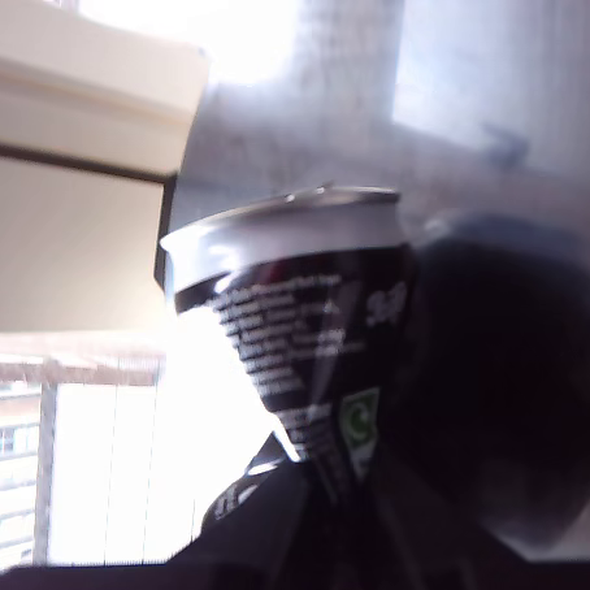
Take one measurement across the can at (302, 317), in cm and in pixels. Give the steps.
Physical size: about 5.5 cm
Opposite edges: (274, 197), (344, 497)
Apparent size = sqrt((344 - 274)^2 + (497 - 197)^2) = 308 px
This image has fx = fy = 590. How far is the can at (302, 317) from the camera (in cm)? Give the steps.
Distance from the camera = focal length * physical size / apparent size = 590 * 5.5 / 308 = 10.5 cm
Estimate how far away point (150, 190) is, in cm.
39.0
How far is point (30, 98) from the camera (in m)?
0.335
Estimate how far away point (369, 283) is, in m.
0.105
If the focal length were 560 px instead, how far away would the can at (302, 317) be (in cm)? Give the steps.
Distance from the camera = focal length * physical size / apparent size = 560 * 5.5 / 308 = 10.0 cm
